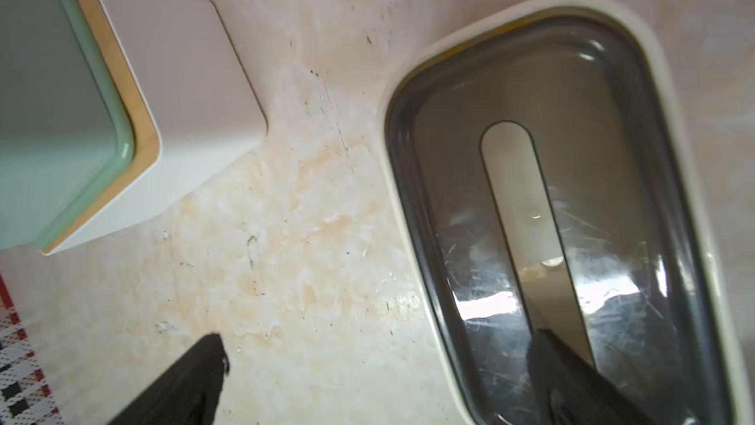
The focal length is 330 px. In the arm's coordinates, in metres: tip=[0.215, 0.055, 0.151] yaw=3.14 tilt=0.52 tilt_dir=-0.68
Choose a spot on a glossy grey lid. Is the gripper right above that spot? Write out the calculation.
Glossy grey lid: pixel (456, 185)
Spot straight below the gripper: (437, 253)
Error right in the picture ~ 0.008 m
Error up in the picture ~ 0.034 m
Picture right, in the arm's axes = (cos(yaw), sin(yaw)) = (cos(3.14), sin(3.14)) = (-1.000, 0.002)
Picture up, in the arm's axes = (-sin(yaw), cos(yaw)) = (-0.002, -1.000)
Move = error right * picture right + error up * picture up = 0.008 * (-1.000, 0.002) + 0.034 * (-0.002, -1.000) = (-0.008, -0.034) m
Goal = tip + move = (0.215, 0.055) + (-0.008, -0.034) = (0.207, 0.021) m
Distance to move = sqrt((-0.008)**2 + (-0.034)**2) = 0.035 m
Lined up (within 0.02 m)? 0.035 >= 0.02, so no
